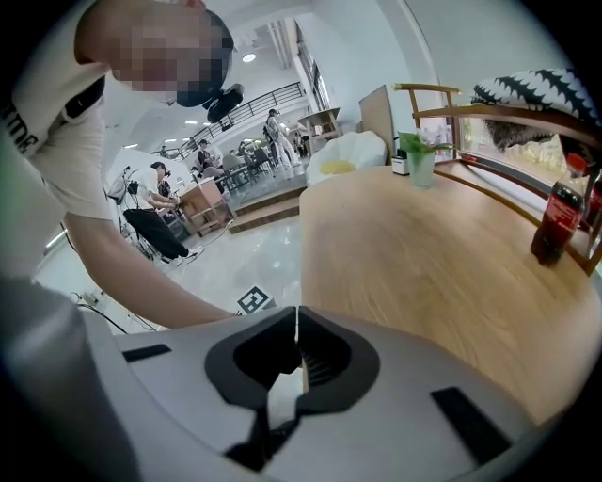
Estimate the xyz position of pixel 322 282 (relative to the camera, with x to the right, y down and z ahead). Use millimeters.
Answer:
(34, 63, 197)

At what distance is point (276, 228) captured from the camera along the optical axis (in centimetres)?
148.1

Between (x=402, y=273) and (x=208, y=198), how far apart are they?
7.656 feet

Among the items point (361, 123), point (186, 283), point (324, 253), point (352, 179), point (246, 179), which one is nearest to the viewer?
point (324, 253)

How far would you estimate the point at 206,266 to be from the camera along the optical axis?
4.325 ft

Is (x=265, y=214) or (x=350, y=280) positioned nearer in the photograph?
(x=350, y=280)

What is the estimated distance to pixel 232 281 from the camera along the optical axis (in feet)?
3.351

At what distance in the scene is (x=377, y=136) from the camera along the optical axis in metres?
1.053

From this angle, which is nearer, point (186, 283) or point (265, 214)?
point (186, 283)

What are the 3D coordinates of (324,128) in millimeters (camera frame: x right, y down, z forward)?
(400, -1661, 1817)

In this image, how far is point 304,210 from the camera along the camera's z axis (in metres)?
0.436

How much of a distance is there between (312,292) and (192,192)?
2.339m

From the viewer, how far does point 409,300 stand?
0.130 m

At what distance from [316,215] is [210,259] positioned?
1.483 m

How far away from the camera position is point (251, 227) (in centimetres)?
168.5

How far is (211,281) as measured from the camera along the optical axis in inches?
43.34

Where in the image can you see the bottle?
[563, 220]

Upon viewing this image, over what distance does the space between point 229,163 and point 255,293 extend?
123.50 inches
